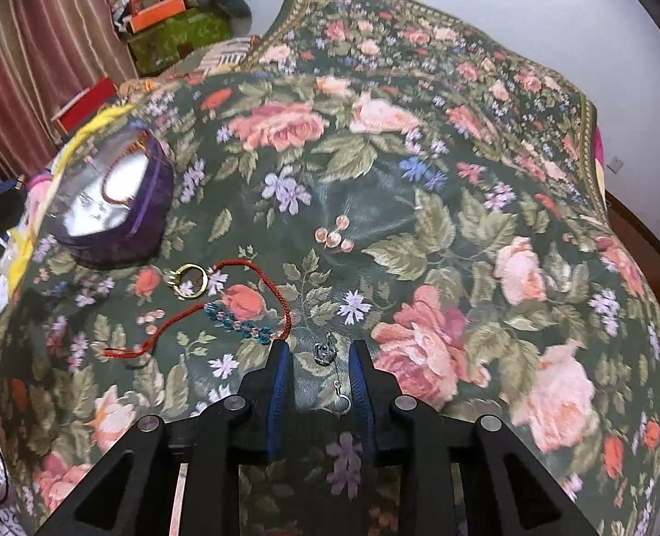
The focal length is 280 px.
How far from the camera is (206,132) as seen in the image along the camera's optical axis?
0.17 meters

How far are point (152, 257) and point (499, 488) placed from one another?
0.19 m

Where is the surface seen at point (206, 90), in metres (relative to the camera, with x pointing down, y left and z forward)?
(-0.171, 0.115, 0.213)

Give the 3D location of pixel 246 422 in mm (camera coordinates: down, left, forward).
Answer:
(43, 23, 68)

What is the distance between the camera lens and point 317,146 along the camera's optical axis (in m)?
0.15

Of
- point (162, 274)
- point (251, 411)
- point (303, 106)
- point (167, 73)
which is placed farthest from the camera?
point (167, 73)

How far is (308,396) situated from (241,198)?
108mm

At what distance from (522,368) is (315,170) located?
0.458ft

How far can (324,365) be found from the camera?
12.5 centimetres

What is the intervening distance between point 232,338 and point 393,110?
0.612 feet

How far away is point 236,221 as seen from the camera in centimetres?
14.7

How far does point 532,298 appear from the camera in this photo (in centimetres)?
11.7

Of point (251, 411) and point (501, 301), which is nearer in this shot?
point (251, 411)

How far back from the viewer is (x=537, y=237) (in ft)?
0.42

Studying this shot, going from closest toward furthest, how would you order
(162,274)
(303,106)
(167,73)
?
(162,274)
(303,106)
(167,73)

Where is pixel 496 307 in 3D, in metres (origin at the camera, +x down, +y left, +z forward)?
(0.018, -0.082, 0.121)

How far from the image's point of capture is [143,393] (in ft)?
0.35

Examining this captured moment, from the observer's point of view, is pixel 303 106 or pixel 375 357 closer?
pixel 375 357

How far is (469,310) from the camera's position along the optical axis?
0.12 m

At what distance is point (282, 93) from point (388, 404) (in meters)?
0.21

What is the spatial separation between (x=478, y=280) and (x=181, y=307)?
0.496ft

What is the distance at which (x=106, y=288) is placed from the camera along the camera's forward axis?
0.441ft

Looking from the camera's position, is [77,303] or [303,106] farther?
[303,106]
